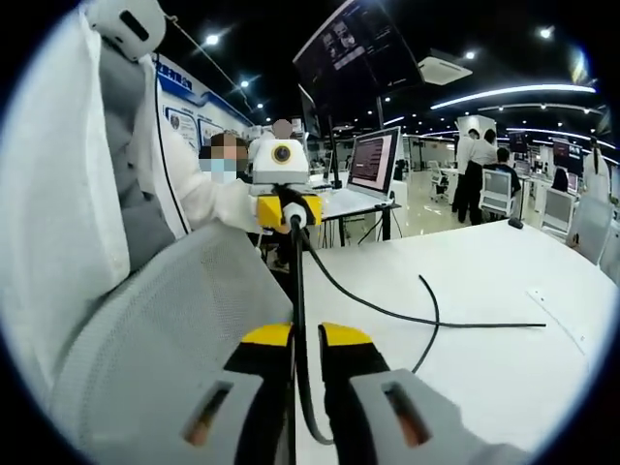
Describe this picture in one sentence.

A fisheye view from a gripper with yellow-tipped jaws shows a busy office with a white table, black cables, a laptop, overhead screens and several people.

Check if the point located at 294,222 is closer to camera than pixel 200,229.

yes

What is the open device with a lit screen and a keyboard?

It is a laptop.

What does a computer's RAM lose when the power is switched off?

It loses the data it was temporarily holding.

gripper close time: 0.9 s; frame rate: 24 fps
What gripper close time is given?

The gripper close time is 0.9 s.

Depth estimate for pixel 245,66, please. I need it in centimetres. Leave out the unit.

236.7

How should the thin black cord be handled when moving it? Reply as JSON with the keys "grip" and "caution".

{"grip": "hold it gently but firmly near the connector", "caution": "avoid yanking, kinking or snagging it"}

